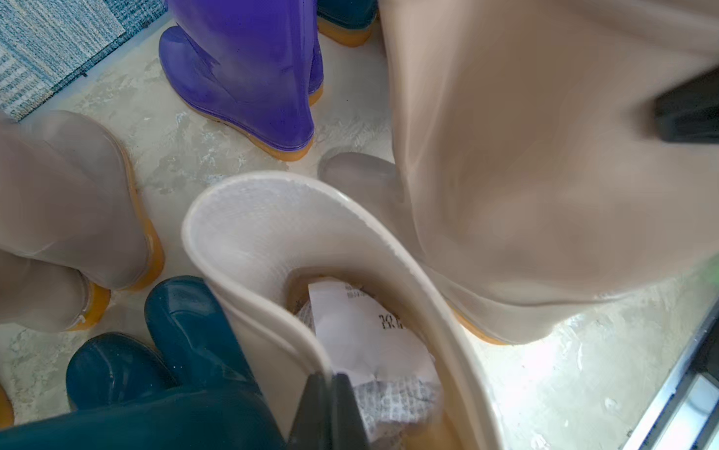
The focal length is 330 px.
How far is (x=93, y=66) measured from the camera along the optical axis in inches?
17.09

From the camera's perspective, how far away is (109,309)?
0.340 metres

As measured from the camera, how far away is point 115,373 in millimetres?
283

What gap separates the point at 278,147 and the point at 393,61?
0.840 ft

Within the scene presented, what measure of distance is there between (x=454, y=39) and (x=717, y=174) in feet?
0.322

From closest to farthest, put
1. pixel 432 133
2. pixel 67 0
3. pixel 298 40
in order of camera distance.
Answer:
pixel 432 133, pixel 298 40, pixel 67 0

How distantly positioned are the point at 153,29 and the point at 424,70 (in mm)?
508

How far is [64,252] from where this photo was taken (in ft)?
0.750

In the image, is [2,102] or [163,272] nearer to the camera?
[163,272]

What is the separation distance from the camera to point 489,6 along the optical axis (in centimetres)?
12.4

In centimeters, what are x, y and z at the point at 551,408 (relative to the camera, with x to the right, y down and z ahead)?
(18.0, 16.1, 33.6)

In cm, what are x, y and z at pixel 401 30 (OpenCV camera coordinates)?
(1.6, -7.0, 12.3)

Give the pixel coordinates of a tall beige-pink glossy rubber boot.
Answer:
(264, 236)

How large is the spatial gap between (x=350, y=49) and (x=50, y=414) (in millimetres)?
515

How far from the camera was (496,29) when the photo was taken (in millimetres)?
128

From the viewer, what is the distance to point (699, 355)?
0.353 metres

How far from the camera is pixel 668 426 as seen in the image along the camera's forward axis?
33.7 centimetres

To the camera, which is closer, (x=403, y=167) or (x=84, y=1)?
(x=403, y=167)
